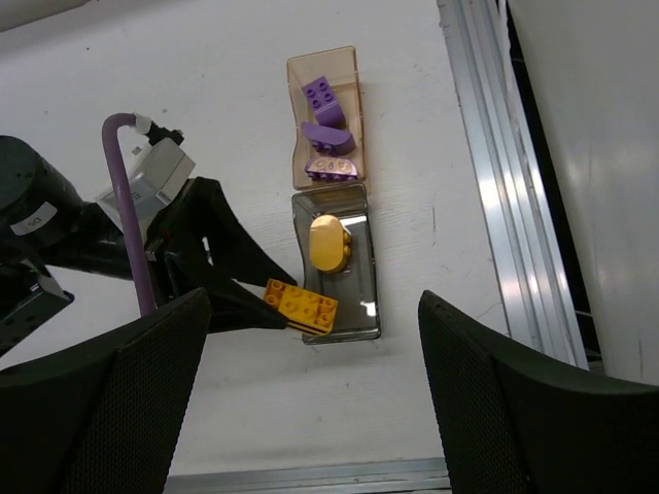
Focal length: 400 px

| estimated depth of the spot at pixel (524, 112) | 19.5 inches |
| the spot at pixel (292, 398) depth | 18.5 inches |
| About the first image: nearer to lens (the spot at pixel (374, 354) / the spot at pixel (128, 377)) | the spot at pixel (128, 377) |
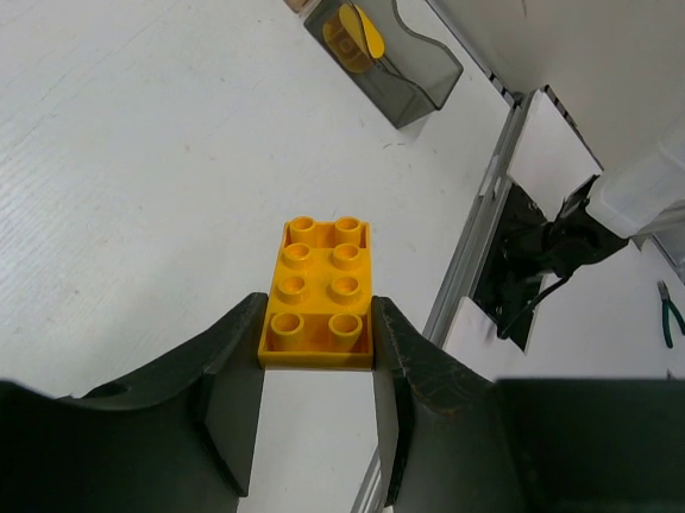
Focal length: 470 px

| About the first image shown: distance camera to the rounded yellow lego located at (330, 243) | 17.6 inches |
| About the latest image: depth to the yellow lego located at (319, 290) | 5.8 inches |
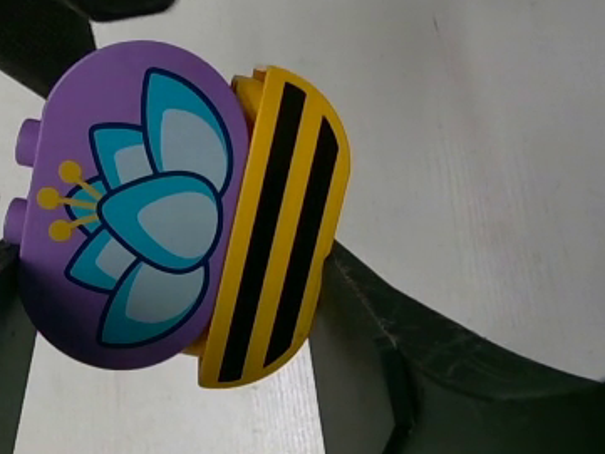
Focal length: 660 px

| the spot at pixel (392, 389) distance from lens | 3.4 inches |
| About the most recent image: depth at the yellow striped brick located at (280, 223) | 4.9 inches |
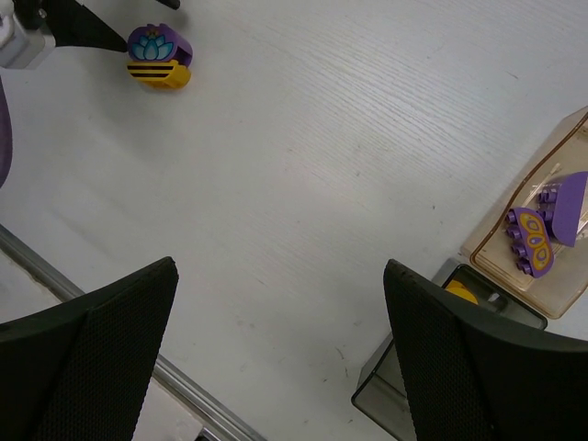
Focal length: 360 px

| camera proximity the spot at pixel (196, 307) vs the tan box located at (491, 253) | the tan box located at (491, 253) |
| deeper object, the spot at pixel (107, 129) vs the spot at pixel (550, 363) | the spot at pixel (107, 129) |
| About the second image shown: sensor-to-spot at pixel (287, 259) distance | 6.1 inches |
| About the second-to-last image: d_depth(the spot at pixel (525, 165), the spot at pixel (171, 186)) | 9.8 inches |
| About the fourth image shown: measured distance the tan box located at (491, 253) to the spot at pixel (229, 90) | 12.7 inches |
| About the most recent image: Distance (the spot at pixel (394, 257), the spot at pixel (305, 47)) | 9.4 inches |
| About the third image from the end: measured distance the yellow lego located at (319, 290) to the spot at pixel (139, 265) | 9.7 inches |
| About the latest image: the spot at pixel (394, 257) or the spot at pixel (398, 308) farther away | the spot at pixel (394, 257) |
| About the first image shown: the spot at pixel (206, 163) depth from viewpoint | 21.3 inches |
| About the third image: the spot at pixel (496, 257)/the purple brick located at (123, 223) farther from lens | the spot at pixel (496, 257) |
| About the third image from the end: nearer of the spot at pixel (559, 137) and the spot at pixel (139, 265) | the spot at pixel (139, 265) |
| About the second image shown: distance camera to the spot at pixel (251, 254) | 15.8 inches |
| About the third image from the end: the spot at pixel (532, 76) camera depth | 28.8 inches |
